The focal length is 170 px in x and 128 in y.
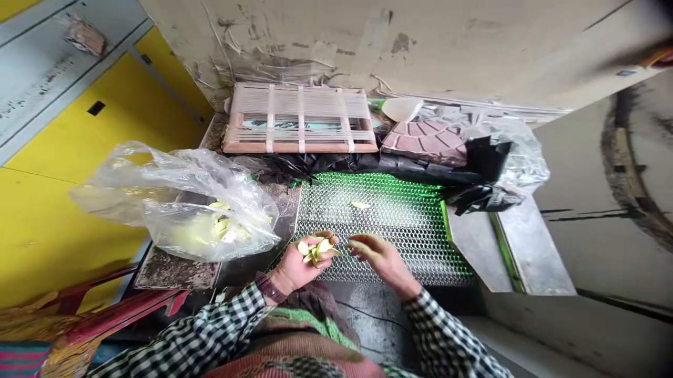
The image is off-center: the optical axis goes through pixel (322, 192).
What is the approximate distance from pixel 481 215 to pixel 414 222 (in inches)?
7.99

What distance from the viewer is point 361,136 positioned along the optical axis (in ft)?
1.131

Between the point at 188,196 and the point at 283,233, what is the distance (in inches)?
10.43

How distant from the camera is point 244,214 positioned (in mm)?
320

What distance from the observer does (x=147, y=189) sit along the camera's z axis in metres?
0.357

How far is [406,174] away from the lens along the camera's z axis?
0.386 m

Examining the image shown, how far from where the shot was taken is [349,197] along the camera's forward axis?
0.501 metres

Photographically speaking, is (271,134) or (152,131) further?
(152,131)

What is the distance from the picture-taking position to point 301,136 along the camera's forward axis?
0.327m

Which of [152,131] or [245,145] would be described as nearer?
[245,145]

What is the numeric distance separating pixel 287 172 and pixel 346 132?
0.169 m

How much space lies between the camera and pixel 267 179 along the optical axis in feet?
1.371

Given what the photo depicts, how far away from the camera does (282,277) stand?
28.1 centimetres

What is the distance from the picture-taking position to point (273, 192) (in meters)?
0.455

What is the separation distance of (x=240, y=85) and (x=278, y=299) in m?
0.552

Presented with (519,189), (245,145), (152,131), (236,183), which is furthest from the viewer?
(152,131)

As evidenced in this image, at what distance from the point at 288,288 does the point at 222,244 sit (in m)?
0.176

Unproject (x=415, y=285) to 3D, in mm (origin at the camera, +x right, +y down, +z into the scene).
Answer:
(153, 202, 272)

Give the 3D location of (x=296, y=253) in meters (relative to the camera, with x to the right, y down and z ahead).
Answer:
(-0.046, 0.148, 0.301)

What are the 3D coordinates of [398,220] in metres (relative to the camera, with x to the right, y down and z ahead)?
(0.228, 0.109, 0.493)

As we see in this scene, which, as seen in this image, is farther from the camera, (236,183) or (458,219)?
(458,219)

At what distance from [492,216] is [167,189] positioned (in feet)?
2.871

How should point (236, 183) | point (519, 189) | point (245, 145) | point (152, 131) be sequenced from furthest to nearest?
point (152, 131)
point (519, 189)
point (236, 183)
point (245, 145)
